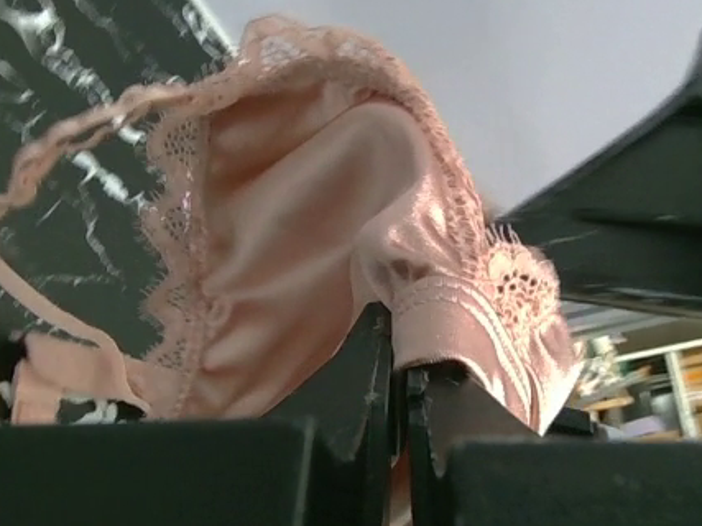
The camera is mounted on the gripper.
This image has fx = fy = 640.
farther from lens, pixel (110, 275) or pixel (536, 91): Pixel (536, 91)
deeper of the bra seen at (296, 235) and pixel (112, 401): Pixel (112, 401)
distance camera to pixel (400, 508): 101 mm
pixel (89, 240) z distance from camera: 281 mm
